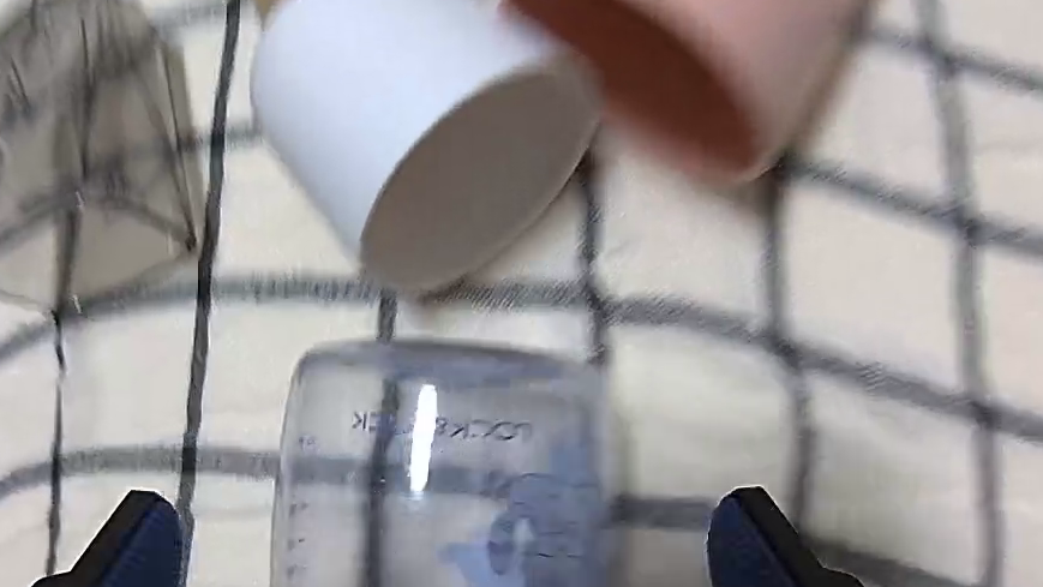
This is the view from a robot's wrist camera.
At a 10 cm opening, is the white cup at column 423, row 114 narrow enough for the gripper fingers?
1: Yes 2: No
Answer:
1
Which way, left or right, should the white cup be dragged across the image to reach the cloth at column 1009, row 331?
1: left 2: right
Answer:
2
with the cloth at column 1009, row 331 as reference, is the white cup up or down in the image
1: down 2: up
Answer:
2
